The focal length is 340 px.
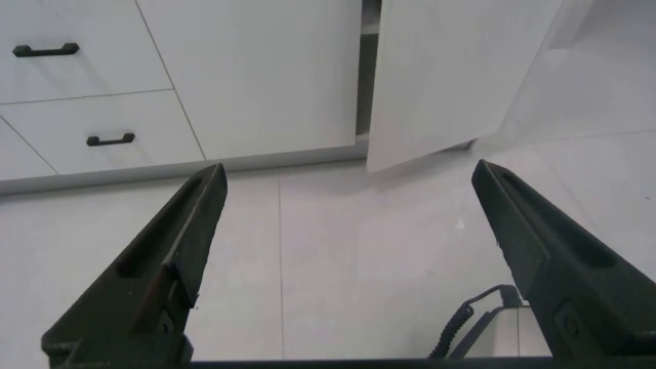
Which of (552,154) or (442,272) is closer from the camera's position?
(442,272)

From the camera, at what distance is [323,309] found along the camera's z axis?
0.731 metres

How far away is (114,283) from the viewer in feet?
0.249

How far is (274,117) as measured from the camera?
775 millimetres

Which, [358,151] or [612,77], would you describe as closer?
[358,151]

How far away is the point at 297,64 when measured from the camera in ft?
2.234

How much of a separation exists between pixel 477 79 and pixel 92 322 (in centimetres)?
82.2

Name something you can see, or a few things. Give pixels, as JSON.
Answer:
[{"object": "door", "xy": [450, 71]}]

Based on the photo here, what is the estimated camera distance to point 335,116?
795 millimetres

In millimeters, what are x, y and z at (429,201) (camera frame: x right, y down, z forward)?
(282, 30, 903)

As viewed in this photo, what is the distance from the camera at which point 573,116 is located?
114.5 centimetres

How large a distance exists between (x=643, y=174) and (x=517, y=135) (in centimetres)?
36.9

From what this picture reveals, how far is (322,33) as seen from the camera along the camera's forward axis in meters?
0.637

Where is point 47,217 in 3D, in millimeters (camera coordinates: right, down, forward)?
(-737, 73, 879)

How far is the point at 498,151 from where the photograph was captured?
1.032 metres

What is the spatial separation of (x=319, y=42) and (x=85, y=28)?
1.357 feet

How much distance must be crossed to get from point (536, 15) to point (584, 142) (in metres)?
0.603
